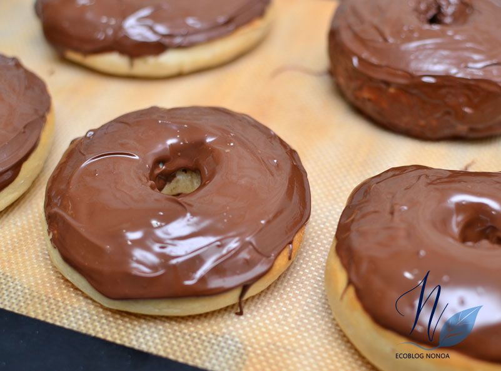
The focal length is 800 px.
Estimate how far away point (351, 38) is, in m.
0.34
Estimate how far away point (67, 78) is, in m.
0.38
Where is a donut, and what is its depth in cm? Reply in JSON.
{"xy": [176, 223], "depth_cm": 26.4}
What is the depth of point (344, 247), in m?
0.26
